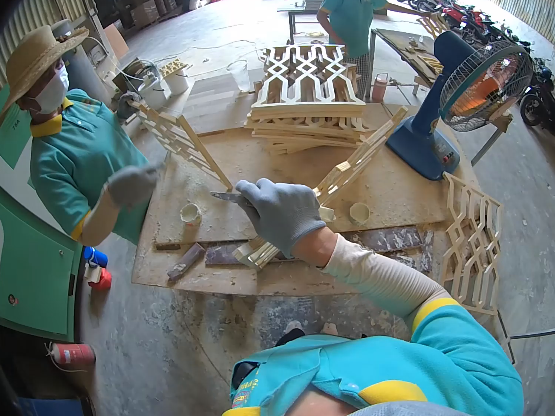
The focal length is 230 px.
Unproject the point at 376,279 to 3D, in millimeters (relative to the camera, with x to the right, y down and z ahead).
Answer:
(138, 102, 290)

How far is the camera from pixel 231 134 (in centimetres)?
84.2

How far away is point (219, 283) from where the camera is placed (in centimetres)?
59.7

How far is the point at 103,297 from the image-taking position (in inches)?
54.07

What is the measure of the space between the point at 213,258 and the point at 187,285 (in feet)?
0.373

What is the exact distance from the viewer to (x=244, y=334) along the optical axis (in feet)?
4.101

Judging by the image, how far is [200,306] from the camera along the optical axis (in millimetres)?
1361

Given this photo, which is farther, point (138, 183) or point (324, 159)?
point (324, 159)

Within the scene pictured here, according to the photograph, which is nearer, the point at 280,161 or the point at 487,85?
the point at 487,85

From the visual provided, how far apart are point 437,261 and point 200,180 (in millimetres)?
822

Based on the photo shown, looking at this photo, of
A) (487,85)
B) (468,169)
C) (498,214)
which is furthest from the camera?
(468,169)

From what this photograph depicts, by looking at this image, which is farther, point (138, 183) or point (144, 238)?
point (144, 238)

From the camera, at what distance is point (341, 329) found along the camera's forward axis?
118.7 centimetres

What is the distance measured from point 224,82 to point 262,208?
36.43 inches

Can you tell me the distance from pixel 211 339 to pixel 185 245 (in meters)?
0.911

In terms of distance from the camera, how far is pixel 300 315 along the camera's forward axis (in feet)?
4.182

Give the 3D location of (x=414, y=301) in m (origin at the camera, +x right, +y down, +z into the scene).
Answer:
(0.204, 0.144, 0.281)

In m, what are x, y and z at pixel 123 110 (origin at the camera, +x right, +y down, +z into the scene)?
(-0.570, -0.346, 0.634)

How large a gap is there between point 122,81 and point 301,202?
4.071 metres

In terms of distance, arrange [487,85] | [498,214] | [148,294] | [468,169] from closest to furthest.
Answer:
[487,85], [498,214], [468,169], [148,294]

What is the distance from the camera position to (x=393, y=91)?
6.358 feet

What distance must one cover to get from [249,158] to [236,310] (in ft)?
3.307

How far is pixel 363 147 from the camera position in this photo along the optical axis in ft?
1.291
